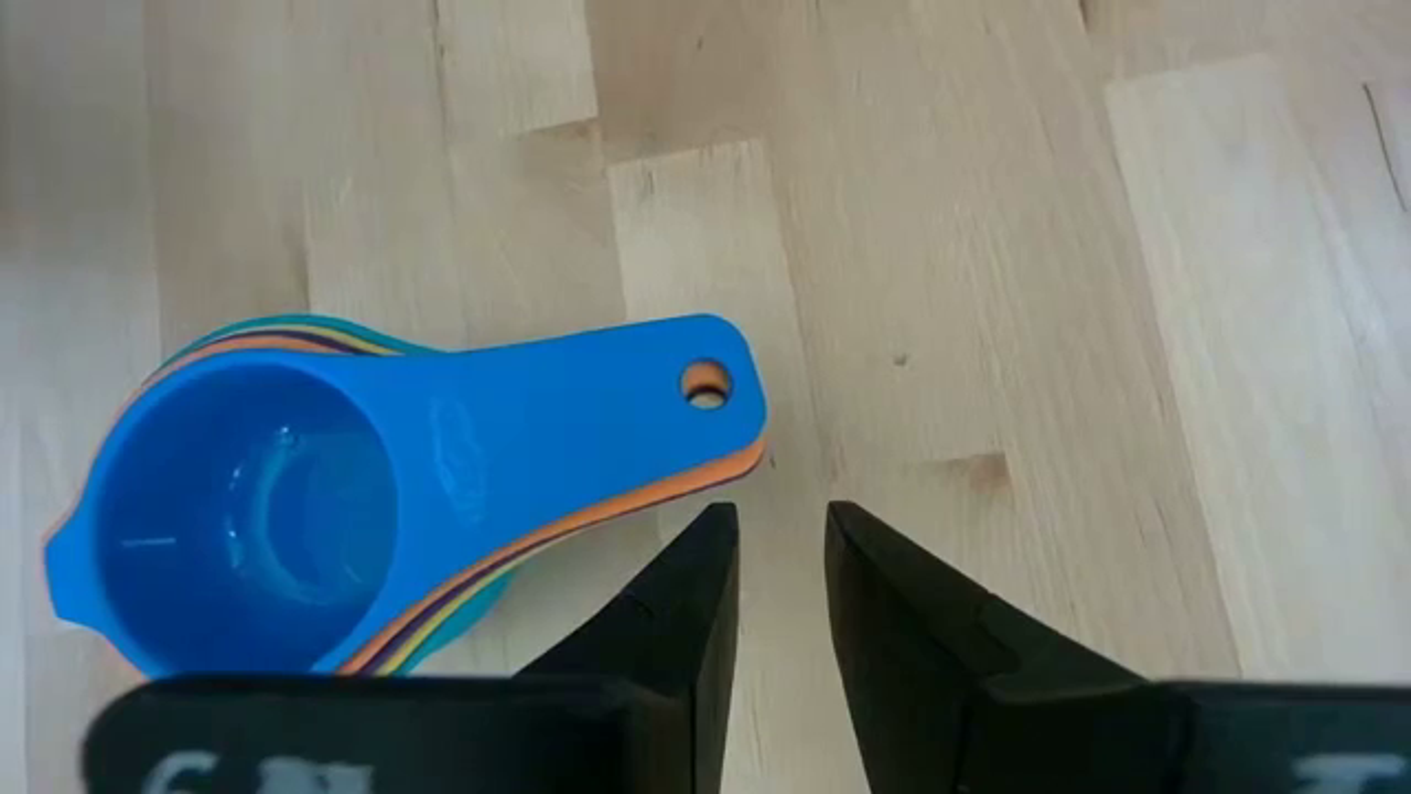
breadth of the blue measuring cup near 413,442 ... 2 inches.
the blue measuring cup near 413,442 camera distance ... 5 inches.
the blue measuring cup near 413,442 max extent ... 5 inches.
